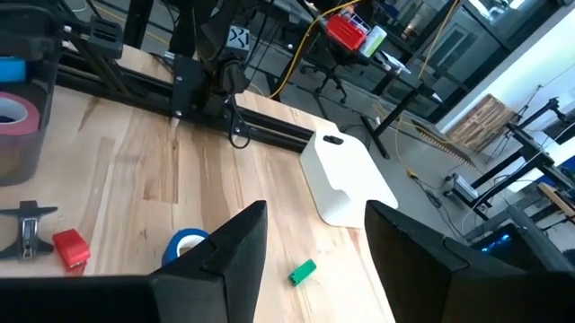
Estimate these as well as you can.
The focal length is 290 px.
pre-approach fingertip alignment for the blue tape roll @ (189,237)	0.13 m left / 0.15 m down.
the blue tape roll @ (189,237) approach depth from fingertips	0.19 m.
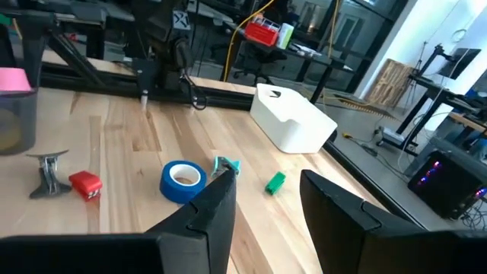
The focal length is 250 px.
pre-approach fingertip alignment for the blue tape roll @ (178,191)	0.10 m left / 0.12 m down.
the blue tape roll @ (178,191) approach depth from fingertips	0.18 m.
